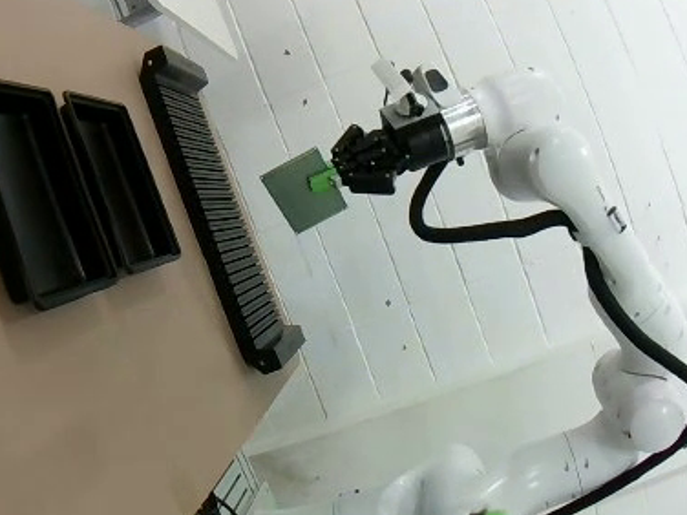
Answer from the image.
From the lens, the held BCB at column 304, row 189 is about thirty-two inches away.
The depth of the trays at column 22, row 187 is twenty inches.
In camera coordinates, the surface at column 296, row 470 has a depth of eighty-three inches.
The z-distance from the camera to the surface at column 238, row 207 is forty-one inches.
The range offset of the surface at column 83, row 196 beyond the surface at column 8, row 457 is seven inches.
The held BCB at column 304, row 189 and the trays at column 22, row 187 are fifteen inches apart.
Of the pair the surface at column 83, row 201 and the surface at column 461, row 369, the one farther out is the surface at column 461, row 369.
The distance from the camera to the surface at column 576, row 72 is seventy-eight inches.
